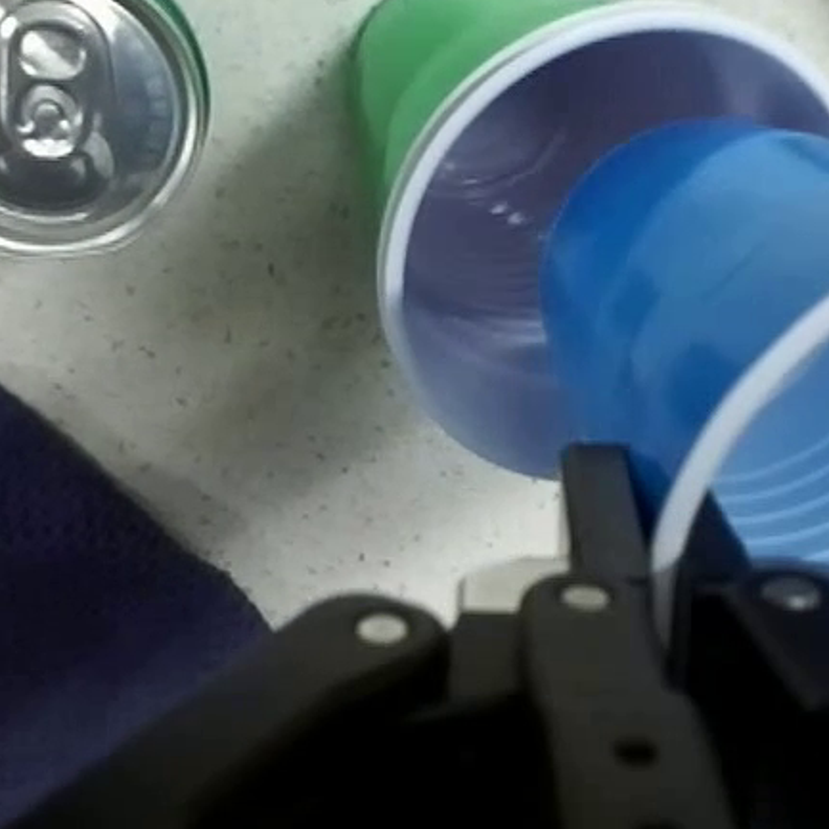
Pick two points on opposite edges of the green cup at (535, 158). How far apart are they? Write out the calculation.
Physical size ≈ 7.3 cm
Edges: (385, 333), (669, 2)
Size in pixels = sqrt((669 - 385)^2 + (333 - 2)^2) = 436 px
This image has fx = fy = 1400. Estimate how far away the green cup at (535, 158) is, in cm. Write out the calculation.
Depth = focal length * physical size / size in pixels = 1400 * 7.3 / 436 = 23.4 cm
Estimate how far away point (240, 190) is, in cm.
35.9
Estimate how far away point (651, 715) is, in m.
0.103
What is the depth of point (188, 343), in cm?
37.6
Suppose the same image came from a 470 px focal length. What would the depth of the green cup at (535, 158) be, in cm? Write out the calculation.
Depth = focal length * physical size / size in pixels = 470 * 7.3 / 436 = 7.9 cm
